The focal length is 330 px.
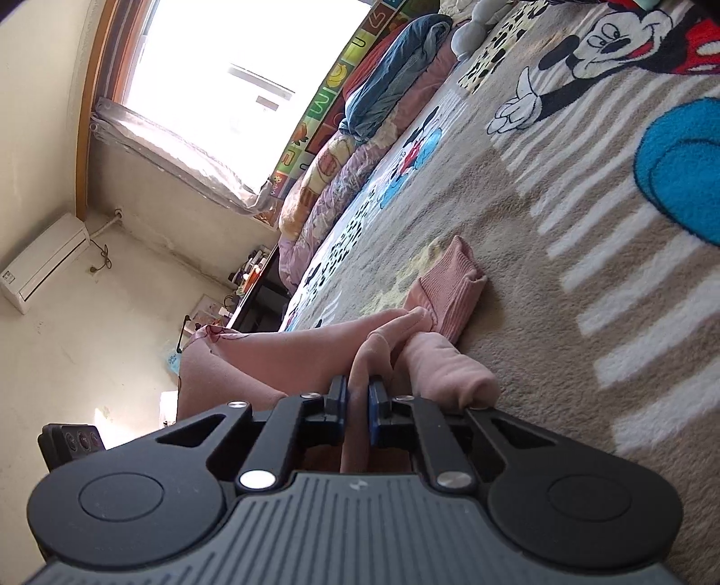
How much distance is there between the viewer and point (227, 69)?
55.90 inches

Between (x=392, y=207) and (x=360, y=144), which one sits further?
(x=360, y=144)

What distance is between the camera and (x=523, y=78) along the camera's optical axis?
25.8 cm

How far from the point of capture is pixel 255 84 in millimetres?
1467

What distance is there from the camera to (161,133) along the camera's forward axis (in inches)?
61.98

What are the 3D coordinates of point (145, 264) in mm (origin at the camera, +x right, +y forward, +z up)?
(-1582, 2154, 295)

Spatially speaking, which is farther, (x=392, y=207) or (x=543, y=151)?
(x=392, y=207)

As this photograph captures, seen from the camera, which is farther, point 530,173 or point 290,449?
point 530,173

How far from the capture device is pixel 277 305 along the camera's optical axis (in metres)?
2.420

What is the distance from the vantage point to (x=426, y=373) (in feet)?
0.367

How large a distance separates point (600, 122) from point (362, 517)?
0.209 metres

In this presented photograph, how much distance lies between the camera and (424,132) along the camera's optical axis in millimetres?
624

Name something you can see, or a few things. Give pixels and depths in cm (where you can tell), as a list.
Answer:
- blanket (563, 225): 13.5 cm
- pink garment (270, 356): 16.3 cm
- window (216, 77)

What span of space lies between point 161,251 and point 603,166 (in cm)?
273.5

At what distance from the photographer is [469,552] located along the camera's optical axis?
0.038m

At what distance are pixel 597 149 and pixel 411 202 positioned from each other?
273 mm

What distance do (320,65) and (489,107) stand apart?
4.915 feet

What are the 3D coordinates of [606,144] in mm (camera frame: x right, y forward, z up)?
(128, 121, 81)
